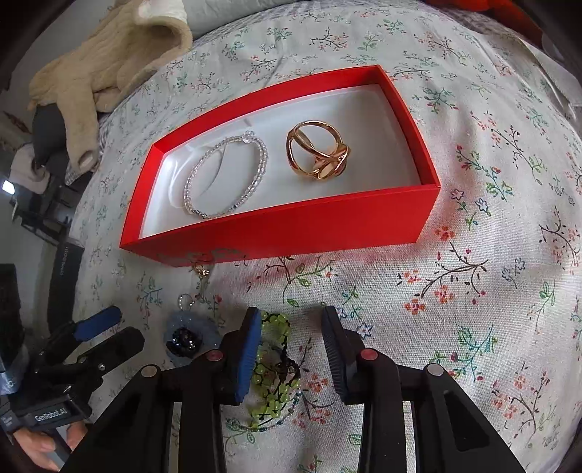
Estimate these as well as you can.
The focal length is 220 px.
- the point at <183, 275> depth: 17 centimeters
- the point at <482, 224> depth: 10 centimeters
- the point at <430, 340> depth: 10 centimeters
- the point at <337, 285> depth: 12 centimeters
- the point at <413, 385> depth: 6 centimeters
